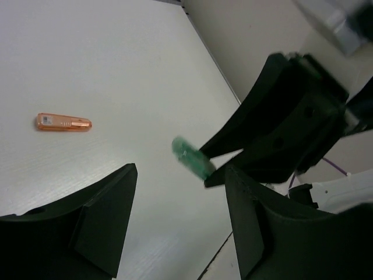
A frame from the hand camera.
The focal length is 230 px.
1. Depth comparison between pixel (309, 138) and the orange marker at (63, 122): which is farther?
The orange marker at (63, 122) is the farther one.
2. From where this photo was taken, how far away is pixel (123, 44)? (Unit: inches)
It's roughly 22.0 inches from the lens.
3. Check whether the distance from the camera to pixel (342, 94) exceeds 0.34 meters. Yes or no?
No
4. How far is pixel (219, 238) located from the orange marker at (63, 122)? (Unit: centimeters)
Close to 39.9 centimeters.
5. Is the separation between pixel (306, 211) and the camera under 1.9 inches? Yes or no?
No
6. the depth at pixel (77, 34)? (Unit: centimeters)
The camera is 47.8 centimeters from pixel (77, 34).
